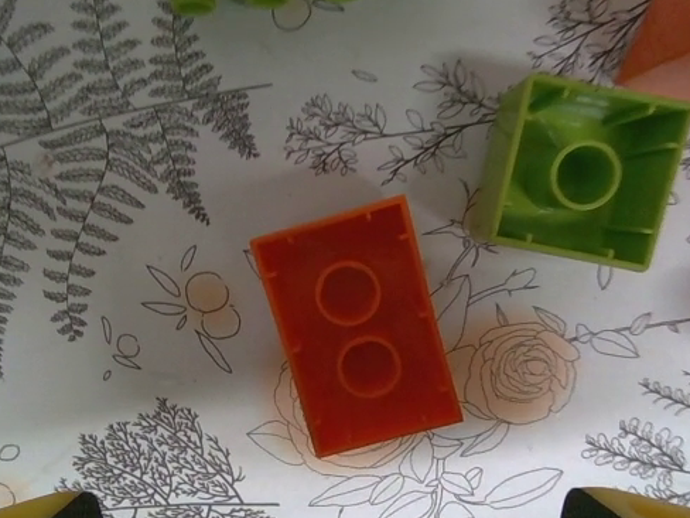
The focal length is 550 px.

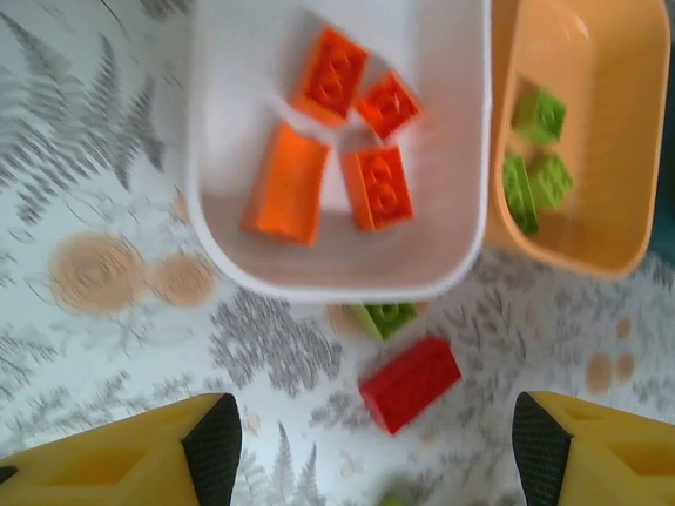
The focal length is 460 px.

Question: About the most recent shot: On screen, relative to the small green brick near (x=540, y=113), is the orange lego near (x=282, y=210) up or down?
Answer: down

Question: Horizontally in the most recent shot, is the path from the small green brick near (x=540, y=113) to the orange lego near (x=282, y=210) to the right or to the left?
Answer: left

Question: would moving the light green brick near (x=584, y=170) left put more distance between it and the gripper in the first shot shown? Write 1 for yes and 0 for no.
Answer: 0

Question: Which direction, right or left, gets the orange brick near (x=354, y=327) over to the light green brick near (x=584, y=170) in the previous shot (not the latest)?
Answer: right

